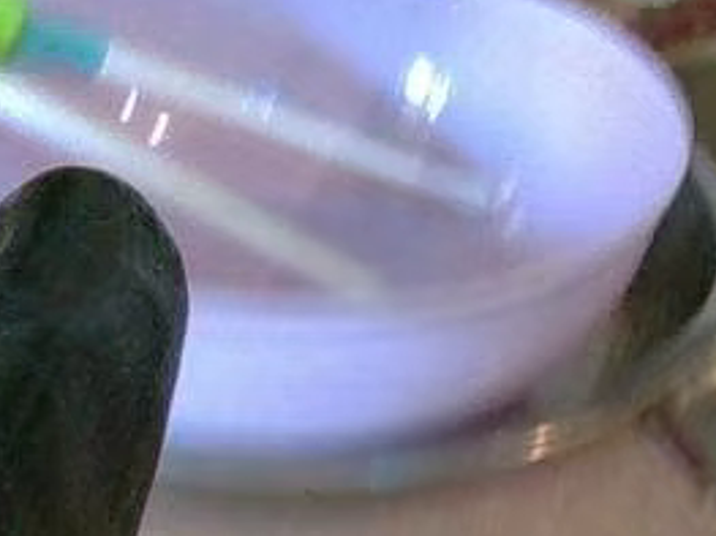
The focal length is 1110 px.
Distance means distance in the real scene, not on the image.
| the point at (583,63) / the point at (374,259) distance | 64mm |
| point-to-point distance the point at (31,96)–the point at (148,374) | 129mm |
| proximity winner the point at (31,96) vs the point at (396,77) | the point at (31,96) |
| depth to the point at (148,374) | 91mm |
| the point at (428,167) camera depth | 258mm |
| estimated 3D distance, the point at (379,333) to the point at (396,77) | 119mm |
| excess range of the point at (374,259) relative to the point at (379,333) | 70mm |
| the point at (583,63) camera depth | 240mm |
